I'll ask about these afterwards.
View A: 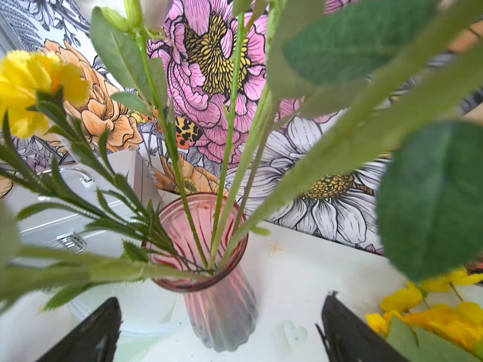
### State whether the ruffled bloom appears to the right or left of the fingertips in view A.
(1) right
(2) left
2

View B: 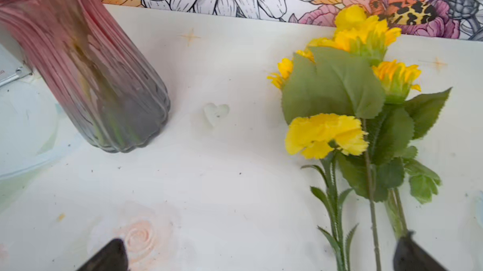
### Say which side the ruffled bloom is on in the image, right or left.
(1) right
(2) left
1

